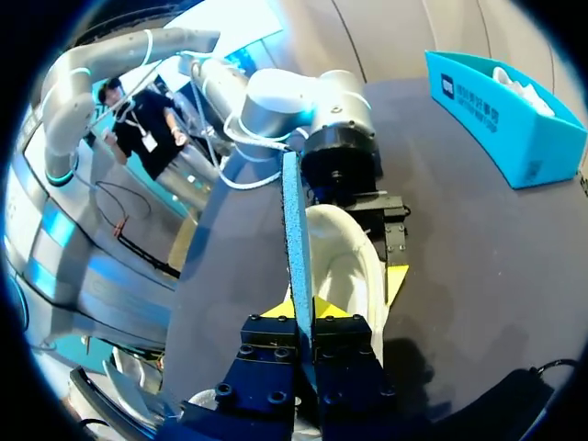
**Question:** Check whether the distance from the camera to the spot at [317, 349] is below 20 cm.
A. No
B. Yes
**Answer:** B

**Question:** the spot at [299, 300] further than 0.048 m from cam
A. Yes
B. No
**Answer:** A

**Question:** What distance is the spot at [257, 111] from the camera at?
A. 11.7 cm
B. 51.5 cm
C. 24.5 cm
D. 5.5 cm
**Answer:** C

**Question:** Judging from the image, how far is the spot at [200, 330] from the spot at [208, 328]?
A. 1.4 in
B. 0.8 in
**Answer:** B

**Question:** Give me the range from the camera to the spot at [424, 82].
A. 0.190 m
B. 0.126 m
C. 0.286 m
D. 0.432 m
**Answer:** D

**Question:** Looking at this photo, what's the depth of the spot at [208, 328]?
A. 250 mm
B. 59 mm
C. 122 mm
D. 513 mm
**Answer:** A

